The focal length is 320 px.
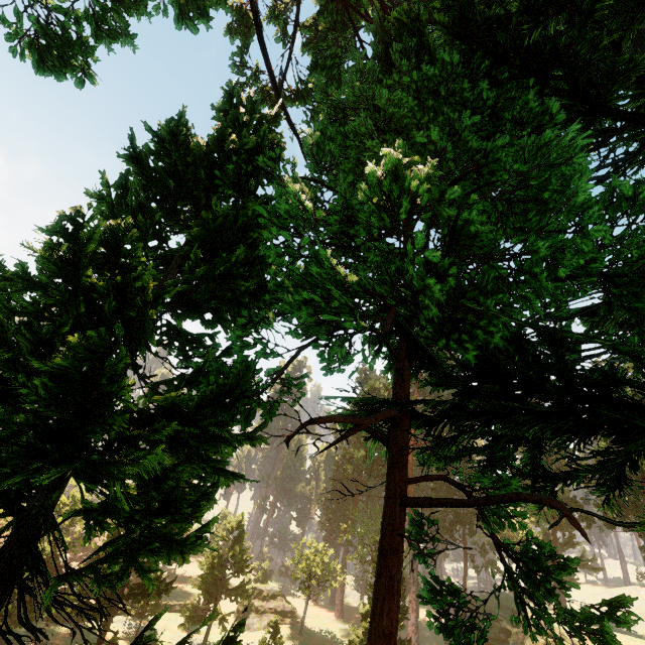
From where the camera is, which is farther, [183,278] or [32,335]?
[183,278]

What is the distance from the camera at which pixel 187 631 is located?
4025 cm

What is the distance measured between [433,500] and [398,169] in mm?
6195

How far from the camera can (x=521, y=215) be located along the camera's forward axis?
509cm

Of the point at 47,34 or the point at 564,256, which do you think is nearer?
the point at 564,256

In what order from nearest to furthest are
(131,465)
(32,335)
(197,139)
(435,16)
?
(131,465), (32,335), (197,139), (435,16)

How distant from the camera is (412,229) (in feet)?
33.7

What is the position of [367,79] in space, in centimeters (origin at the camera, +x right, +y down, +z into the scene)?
(135, -735, 974)

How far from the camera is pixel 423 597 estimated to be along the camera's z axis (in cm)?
799

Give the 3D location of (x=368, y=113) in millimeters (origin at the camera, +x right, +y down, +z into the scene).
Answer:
(1564, -7133, 11000)

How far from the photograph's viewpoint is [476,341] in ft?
19.1

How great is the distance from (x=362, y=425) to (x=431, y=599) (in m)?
5.63

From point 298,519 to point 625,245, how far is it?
85.6m

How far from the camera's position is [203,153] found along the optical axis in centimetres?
884

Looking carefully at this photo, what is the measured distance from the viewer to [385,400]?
27.3 ft

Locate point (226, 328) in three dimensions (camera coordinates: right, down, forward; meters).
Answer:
(-2.48, 0.14, 8.32)

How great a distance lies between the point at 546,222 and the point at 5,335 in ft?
26.5

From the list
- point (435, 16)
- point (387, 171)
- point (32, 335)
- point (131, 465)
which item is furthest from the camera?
point (435, 16)

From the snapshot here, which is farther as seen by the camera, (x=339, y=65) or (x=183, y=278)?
(x=339, y=65)

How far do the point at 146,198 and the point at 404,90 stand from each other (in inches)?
331

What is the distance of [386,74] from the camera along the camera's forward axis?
12125 mm

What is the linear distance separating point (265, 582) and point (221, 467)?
57.5m

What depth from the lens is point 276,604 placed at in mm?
44594
